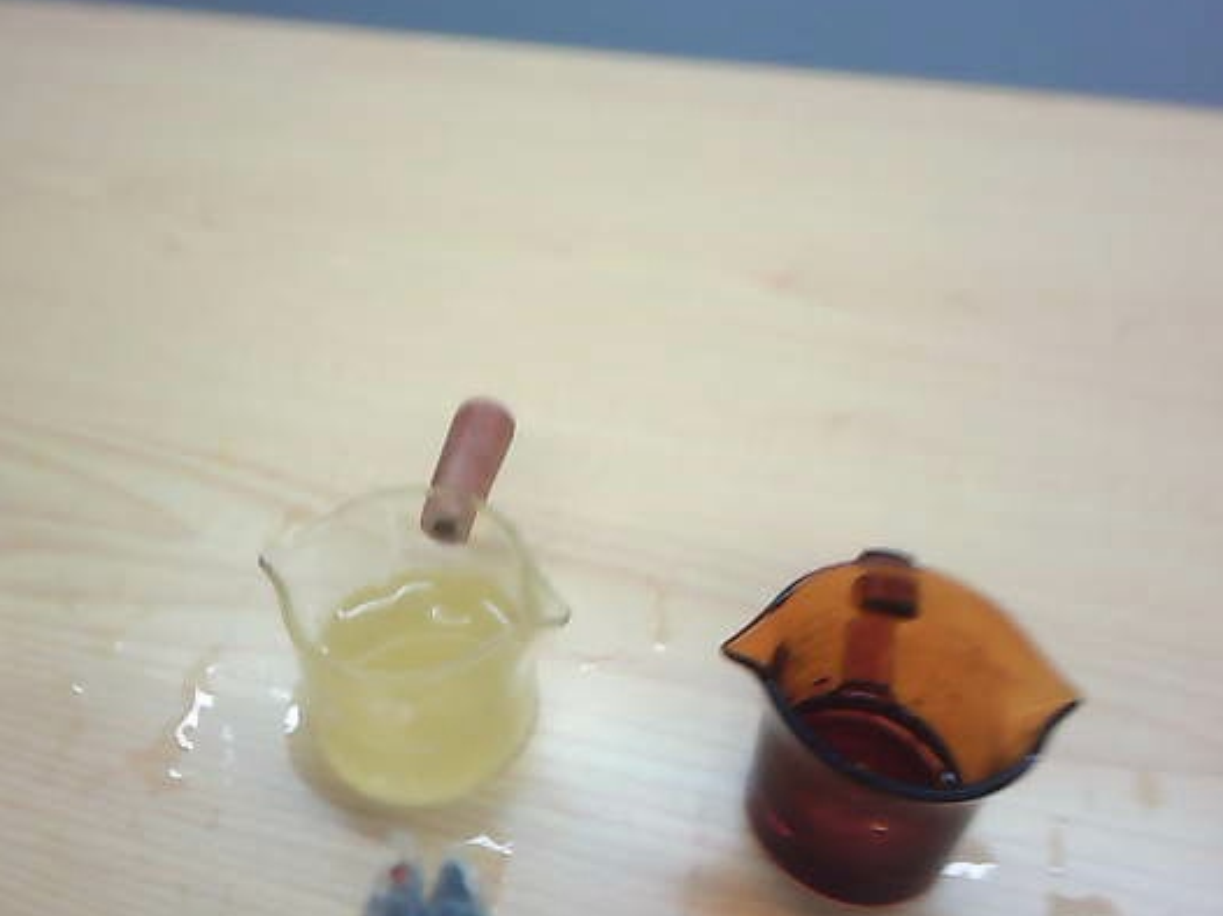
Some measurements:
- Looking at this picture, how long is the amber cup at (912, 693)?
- about 77 mm
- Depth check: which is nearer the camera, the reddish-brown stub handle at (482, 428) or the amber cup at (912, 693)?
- the amber cup
